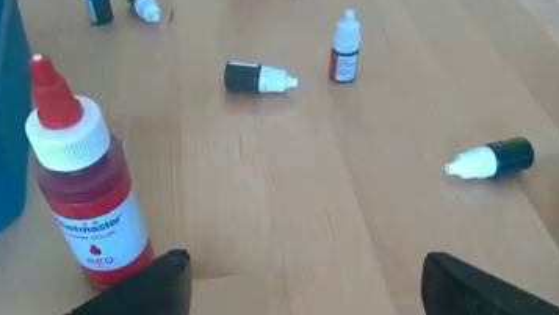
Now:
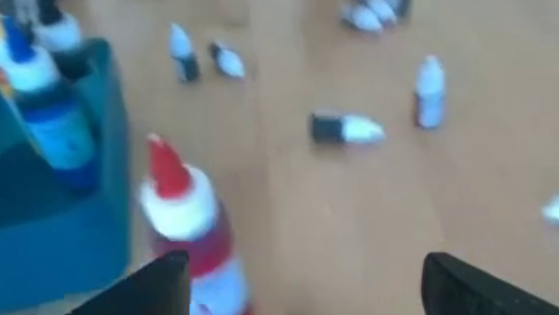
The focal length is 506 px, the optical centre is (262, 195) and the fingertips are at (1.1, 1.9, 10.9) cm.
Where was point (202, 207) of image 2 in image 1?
[92, 140]
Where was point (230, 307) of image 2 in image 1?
[126, 252]
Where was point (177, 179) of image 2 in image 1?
[65, 108]
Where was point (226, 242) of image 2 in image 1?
[120, 181]
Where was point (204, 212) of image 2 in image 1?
[94, 145]
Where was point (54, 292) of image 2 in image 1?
out of view
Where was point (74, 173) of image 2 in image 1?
out of view
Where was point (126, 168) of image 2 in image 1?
[24, 107]
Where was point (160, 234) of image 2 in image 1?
[45, 167]
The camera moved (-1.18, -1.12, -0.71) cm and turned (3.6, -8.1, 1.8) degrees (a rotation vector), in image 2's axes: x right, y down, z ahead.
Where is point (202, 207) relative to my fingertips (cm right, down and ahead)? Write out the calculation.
Match in image 1: (92, 140)
Lens distortion: small
Corrected for the turn = (92, 140) rotated by (-3.6, 8.1, -1.8) degrees = (168, 177)
Parallax in x = 168 - 202 = -34 px
Pixels from centre = 168 - 262 = -94 px
Depth = (focal length * move right - pixels from centre * move ahead) / parallax = (506 * (-1.18) - (-94) * (-0.71)) / (-34) = (-597.08 - 66.74) / (-34) = -663.82 / (-34) = 19.5 cm
Right of the camera = (x - centre x) * depth / focal length = (202 - 262) * 19.5 / 506 = -2.3 cm
Down from the camera = (y - centre y) * depth / focal length = (207 - 195) * 19.5 / 506 = 0.5 cm
Offset = (right, down, depth) - fingertips = (-2.3, 0.5, 19.5) - (1.1, 1.9, 10.9) = (-3.4, -1.4, 8.6) cm
Between the fingers? no
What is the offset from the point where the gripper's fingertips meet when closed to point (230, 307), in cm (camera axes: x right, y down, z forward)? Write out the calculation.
Match in image 1: (126, 252)
Lens distortion: small
Corrected for the turn = (126, 252) rotated by (-3.6, 8.1, -1.8) degrees = (202, 286)
Parallax in x = 202 - 230 = -28 px
Pixels from centre = 202 - 262 = -60 px
Depth = (focal length * move right - pixels from centre * move ahead) / parallax = (506 * (-1.18) - (-60) * (-0.71)) / (-28) = (-597.08 - 42.6) / (-28) = -639.68 / (-28) = 22.8 cm
Right of the camera = (x - centre x) * depth / focal length = (230 - 262) * 22.8 / 506 = -1.4 cm
Down from the camera = (y - centre y) * depth / focal length = (307 - 195) * 22.8 / 506 = 5.0 cm
Offset = (right, down, depth) - fingertips = (-1.4, 5.0, 22.8) - (1.1, 1.9, 10.9) = (-2.5, 3.1, 11.9) cm
Between the fingers? no
